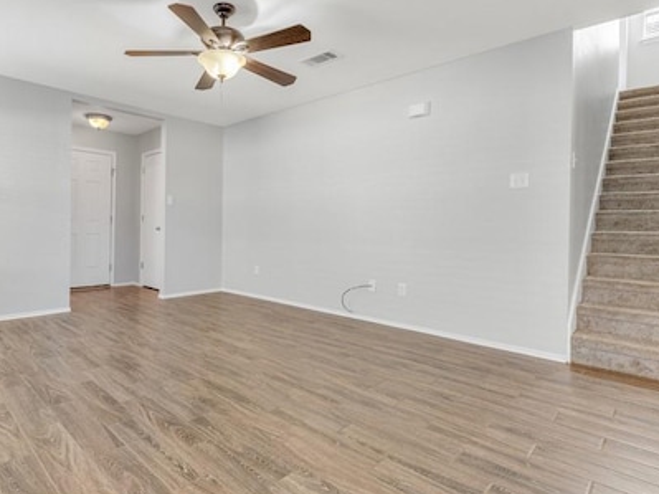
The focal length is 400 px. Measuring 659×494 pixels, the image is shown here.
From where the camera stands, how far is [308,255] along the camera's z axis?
5172 mm

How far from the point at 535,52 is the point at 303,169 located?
2628 mm

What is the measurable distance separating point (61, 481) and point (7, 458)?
0.36 m

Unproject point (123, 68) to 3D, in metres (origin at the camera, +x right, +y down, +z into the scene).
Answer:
(-2.05, -1.76, 3.59)

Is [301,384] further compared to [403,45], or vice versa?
[403,45]

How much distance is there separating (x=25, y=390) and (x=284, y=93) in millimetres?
3863

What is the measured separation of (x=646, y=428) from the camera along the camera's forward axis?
2.53 m

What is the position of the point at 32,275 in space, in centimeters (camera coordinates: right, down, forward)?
(-331, 32, 394)

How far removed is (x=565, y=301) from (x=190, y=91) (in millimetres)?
4161

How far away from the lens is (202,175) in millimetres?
5828

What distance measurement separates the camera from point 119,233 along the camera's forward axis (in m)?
6.28

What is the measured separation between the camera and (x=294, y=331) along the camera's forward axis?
4.05 m

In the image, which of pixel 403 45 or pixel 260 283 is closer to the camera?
pixel 403 45

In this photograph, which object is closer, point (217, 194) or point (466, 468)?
point (466, 468)

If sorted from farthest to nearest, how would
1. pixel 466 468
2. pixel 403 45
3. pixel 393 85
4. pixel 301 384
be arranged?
pixel 393 85 → pixel 403 45 → pixel 301 384 → pixel 466 468

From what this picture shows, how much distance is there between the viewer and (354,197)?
4741 millimetres

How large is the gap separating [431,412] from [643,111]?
482cm

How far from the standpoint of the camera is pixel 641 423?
259cm

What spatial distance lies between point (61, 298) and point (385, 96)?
430 centimetres

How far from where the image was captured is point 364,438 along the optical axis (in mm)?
2126

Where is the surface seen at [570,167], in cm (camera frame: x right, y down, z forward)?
(184, -64, 357)

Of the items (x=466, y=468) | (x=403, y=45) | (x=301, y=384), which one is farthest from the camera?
(x=403, y=45)

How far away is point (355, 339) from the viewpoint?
12.8 feet
